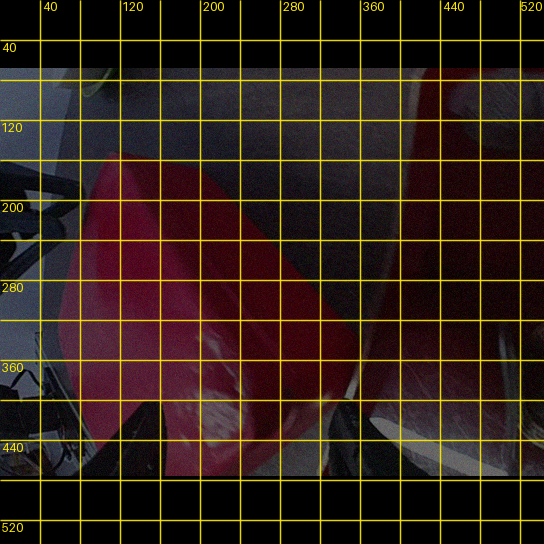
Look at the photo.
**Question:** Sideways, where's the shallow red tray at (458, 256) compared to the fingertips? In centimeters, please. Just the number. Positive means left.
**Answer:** -8.2

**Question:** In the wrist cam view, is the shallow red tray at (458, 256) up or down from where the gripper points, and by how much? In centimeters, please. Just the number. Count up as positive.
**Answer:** 3.3

